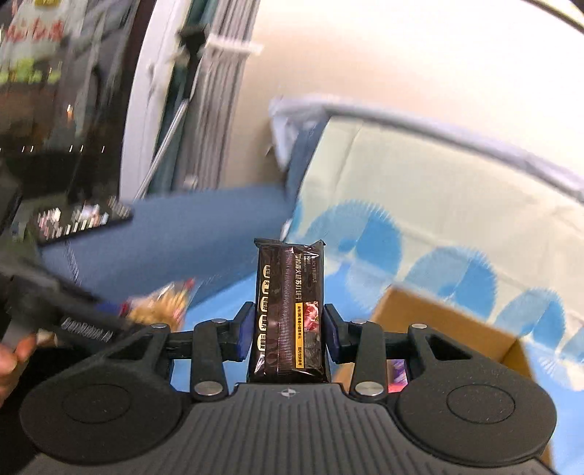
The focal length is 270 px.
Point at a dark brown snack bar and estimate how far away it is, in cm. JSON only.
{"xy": [288, 292], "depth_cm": 12.2}
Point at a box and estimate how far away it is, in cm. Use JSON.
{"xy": [438, 322], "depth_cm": 40.8}
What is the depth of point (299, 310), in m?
0.117
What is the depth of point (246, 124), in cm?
105.4
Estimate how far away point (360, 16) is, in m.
0.730
